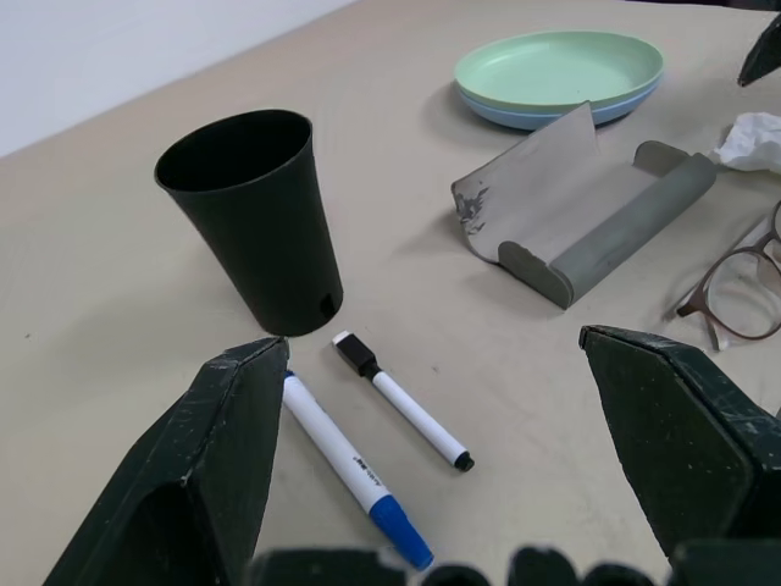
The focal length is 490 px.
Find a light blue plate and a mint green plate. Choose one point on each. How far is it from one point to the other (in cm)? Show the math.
Light blue plate: at (525, 119), depth ≈ 40.5 cm
Mint green plate: at (555, 67), depth ≈ 48.6 cm
Difference across the image ≈ 9.9 cm
Depth difference = 48.6 - 40.5 = 8.1 cm
Distance = sqrt(difference across the image^2 + depth difference^2) = sqrt(9.9^2 + 8.1^2) = 12.8 cm
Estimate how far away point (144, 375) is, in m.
0.279
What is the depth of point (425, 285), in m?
0.302
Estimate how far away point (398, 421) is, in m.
0.241
